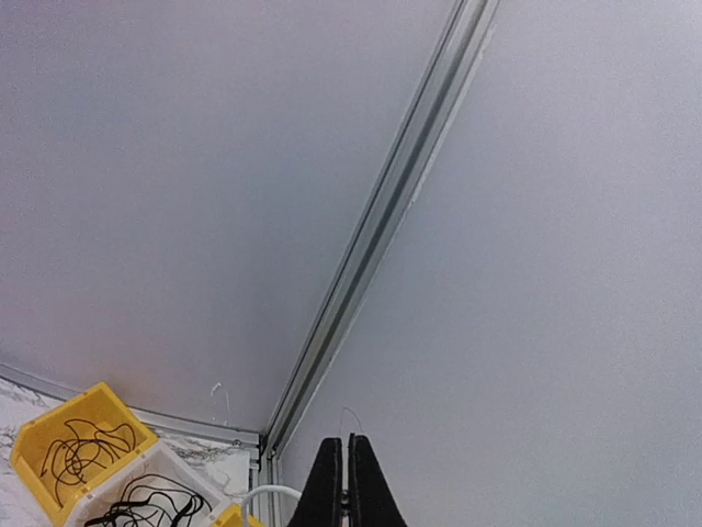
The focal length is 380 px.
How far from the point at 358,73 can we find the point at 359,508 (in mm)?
353

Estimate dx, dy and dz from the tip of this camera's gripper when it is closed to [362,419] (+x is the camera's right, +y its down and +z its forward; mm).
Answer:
(19, 105, 258)

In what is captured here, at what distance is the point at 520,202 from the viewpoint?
0.23 m

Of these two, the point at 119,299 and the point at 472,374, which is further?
the point at 119,299

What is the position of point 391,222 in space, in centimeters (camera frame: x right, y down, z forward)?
(5.0, -4.0, 38.6)

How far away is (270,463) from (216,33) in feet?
1.97

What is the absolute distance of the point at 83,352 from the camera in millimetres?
442

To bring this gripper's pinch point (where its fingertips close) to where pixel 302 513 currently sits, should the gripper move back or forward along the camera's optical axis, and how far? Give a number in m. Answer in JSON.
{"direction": "back", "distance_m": 0.033}

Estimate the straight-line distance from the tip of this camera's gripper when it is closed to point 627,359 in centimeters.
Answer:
12.7

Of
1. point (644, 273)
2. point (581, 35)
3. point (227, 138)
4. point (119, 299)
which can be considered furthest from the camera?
point (119, 299)

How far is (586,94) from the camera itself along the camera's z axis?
180mm

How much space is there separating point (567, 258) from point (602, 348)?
0.177 ft

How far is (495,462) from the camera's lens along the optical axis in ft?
0.60

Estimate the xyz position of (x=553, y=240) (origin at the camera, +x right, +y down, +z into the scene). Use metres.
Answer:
(0.119, -0.011, 0.190)

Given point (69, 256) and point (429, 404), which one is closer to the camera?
point (429, 404)

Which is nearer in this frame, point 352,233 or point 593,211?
point 593,211

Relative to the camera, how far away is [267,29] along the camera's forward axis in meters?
0.30

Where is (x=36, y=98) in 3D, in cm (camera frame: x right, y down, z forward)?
(-31.8, -16.9, 27.8)

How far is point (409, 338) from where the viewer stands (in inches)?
12.40

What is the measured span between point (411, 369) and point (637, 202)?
0.21 meters

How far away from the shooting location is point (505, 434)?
18.4 cm

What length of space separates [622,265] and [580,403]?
67 millimetres

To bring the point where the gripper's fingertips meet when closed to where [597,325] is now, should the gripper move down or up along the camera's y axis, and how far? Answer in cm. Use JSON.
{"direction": "up", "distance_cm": 2.1}

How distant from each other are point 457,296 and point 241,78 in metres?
0.27

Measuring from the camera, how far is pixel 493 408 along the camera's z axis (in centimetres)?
20.0

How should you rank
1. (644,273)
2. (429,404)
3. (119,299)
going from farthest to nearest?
(119,299)
(429,404)
(644,273)

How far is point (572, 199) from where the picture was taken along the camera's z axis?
182 mm
